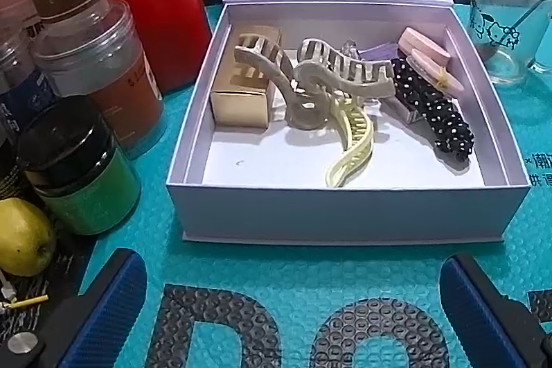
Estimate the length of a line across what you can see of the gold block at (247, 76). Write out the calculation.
True size ~ 4.3 cm
Endpoints: (216, 73), (268, 79)
Apparent size = sqrt((268 - 216)**2 + (79 - 73)**2) = 52 px
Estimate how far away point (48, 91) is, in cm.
29.9
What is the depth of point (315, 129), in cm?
34.3
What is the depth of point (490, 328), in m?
0.078
